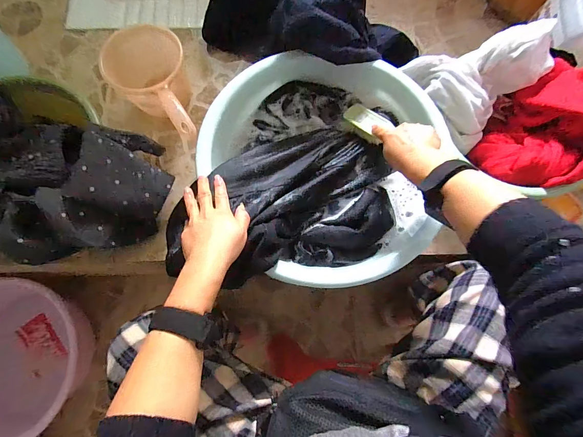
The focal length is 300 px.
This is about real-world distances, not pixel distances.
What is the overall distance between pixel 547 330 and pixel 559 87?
559mm

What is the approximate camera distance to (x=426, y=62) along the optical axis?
0.55m

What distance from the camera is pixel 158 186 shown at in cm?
54.5

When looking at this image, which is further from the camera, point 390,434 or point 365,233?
point 365,233

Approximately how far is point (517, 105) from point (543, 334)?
56.5 centimetres

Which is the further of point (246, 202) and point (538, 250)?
point (246, 202)

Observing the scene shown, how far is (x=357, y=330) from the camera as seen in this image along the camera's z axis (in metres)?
0.84

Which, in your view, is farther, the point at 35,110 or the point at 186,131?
the point at 35,110

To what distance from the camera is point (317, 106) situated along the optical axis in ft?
1.83

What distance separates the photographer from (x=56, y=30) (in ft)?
2.38

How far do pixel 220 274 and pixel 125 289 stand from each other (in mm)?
627

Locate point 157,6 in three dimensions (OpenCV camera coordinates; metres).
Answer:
(-0.336, -0.532, 0.742)

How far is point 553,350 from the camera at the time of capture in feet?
0.56

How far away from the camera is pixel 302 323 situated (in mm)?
843

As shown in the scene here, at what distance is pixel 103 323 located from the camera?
81.6 centimetres

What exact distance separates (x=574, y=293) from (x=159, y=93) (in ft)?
2.02

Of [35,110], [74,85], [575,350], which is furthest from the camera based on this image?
[74,85]

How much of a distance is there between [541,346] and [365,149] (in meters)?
0.41

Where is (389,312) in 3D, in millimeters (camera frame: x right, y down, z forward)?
(270, 260, 815)

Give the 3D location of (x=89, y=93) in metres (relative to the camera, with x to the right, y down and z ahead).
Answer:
(-0.464, -0.288, 0.679)

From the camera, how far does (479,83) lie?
54.9cm

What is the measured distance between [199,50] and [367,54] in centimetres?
42.1

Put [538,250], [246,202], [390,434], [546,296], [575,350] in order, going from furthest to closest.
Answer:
[246,202] → [390,434] → [538,250] → [546,296] → [575,350]
